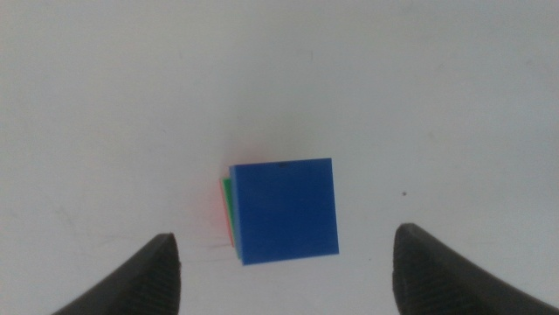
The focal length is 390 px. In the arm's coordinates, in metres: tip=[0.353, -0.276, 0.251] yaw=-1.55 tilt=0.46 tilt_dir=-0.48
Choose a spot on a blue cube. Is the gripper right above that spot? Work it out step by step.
Blue cube: at (284, 208)
Where the gripper would land: (251, 227)
Gap right in the image ≈ 0.017 m
Gap up in the image ≈ 0.009 m
Image right, in the arm's axes = (cos(yaw), sin(yaw)) = (cos(-1.55), sin(-1.55)) = (0.021, -1.000)
Image up, in the arm's axes = (-sin(yaw), cos(yaw)) = (1.000, 0.021)
Move = gap right × image right + gap up × image up = 0.017 × (0.021, -1.000) + 0.009 × (1.000, 0.021) = (0.009, -0.017) m
Goal = tip + move = (0.353, -0.276) + (0.009, -0.017) = (0.362, -0.293) m
Distance to move = √(0.009² + (-0.017)²) = 0.019 m
Lined up (within 0.02 m)? 0.019 < 0.02, so yes
